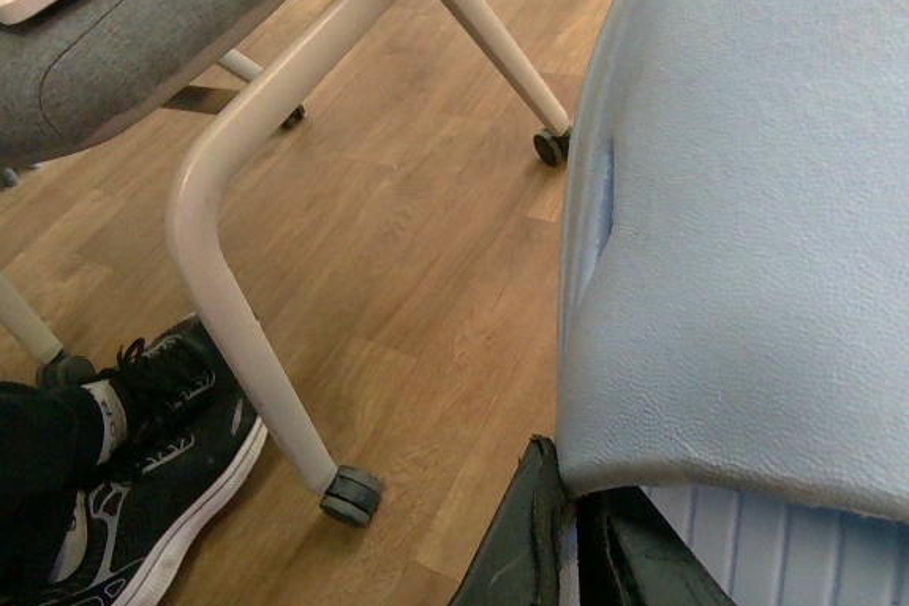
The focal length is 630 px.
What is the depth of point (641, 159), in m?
0.088
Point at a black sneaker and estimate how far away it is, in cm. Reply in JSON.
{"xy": [163, 491], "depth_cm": 58.7}
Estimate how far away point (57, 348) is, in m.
0.812
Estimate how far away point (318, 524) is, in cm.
60.1
